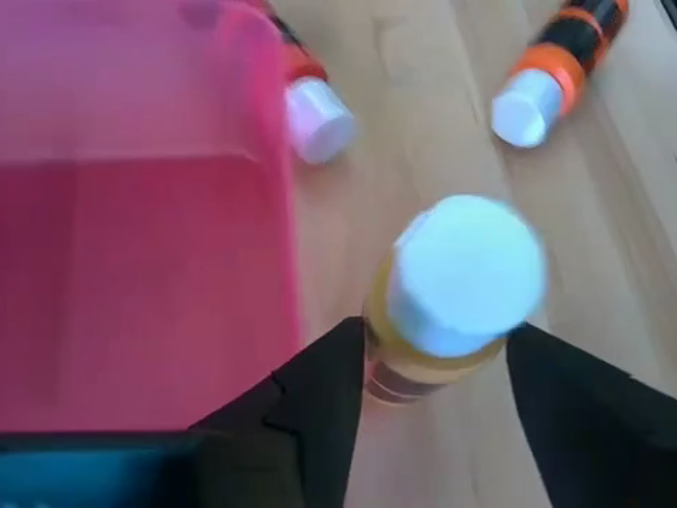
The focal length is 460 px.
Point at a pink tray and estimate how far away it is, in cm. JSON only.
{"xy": [119, 316], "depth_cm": 15.9}
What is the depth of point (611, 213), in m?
0.212
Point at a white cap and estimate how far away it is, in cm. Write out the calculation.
Location: (526, 105)
Edge pixels: (502, 92), (553, 123)
Size in pixels = sqrt((553 - 502)^2 + (123 - 92)^2) = 60 px
Real size: about 2.7 cm
Depth = focal length * real size / size in pixels = 460 * 2.7 / 60 = 20.7 cm
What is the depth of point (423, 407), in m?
0.165
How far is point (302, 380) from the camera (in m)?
0.074
